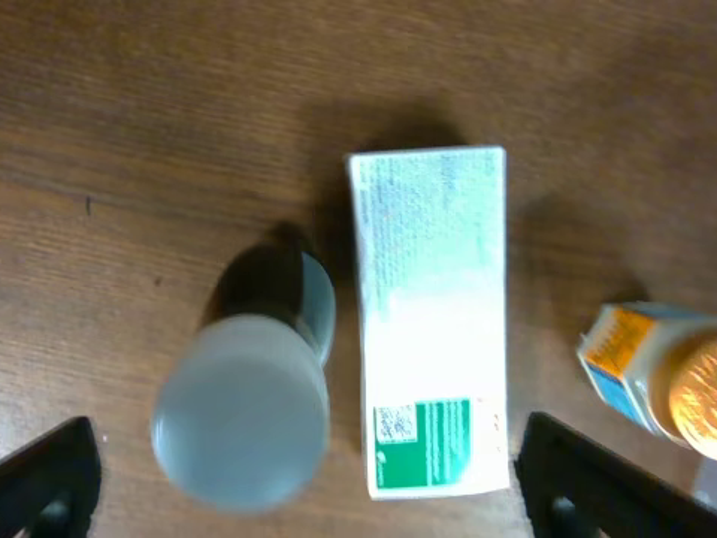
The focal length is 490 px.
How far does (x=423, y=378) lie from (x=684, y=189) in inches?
5.05

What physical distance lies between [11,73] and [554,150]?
0.206m

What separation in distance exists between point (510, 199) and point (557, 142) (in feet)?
0.091

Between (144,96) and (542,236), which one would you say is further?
(542,236)

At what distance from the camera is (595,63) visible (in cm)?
19.0

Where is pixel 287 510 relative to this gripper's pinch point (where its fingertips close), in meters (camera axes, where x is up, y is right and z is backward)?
(-0.066, -0.020, -0.104)

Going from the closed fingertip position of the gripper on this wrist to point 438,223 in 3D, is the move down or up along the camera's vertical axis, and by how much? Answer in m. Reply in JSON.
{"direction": "up", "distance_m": 0.049}

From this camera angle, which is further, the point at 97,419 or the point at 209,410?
the point at 97,419

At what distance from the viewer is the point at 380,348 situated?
165mm

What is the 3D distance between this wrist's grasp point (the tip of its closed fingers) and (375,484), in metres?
0.091

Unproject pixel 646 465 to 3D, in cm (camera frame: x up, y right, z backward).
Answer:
(-8.2, 11.9, -21.2)

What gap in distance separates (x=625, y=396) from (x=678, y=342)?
0.091ft

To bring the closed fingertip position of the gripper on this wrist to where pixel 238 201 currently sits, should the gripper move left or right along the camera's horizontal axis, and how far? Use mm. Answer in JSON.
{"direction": "left", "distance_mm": 36}

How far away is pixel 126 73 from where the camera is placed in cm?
17.2

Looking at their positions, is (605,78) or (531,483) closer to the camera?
(531,483)

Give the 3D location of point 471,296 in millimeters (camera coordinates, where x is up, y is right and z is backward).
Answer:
(-9, 37, -166)

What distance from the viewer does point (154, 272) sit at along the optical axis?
18.1 centimetres

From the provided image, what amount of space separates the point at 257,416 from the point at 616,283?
17.2 centimetres

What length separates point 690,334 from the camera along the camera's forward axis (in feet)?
0.523

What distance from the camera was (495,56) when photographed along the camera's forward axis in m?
0.185

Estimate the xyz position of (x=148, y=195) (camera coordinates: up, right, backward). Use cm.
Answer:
(2.8, -8.0, -17.8)

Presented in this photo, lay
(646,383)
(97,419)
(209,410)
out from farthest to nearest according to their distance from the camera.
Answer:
1. (97,419)
2. (646,383)
3. (209,410)

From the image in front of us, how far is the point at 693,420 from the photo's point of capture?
0.155 metres

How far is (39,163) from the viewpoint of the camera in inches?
6.77

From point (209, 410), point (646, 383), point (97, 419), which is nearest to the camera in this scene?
point (209, 410)

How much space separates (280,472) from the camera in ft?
0.253

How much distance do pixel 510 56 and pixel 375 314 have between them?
0.110 m
